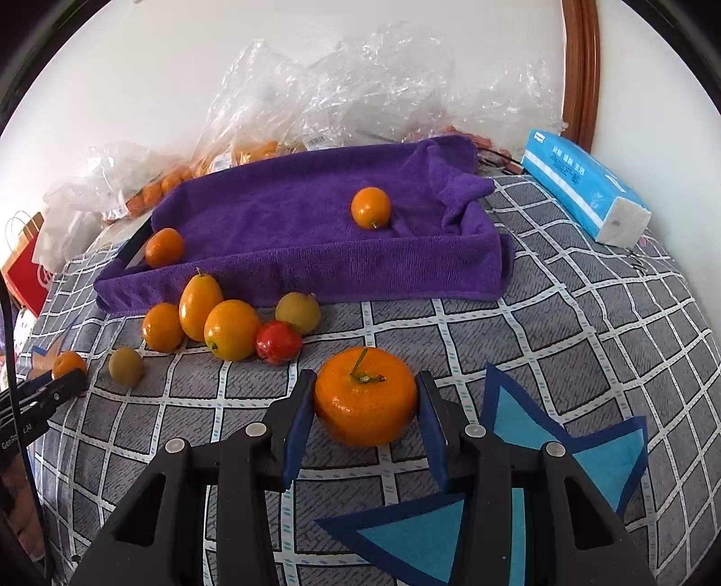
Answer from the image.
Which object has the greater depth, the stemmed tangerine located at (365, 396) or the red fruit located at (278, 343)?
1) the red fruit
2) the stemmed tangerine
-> 1
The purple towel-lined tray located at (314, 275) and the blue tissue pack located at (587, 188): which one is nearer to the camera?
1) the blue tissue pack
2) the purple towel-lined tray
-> 2
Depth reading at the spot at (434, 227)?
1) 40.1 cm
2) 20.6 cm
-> 2
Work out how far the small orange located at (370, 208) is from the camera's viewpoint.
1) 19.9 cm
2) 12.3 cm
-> 1
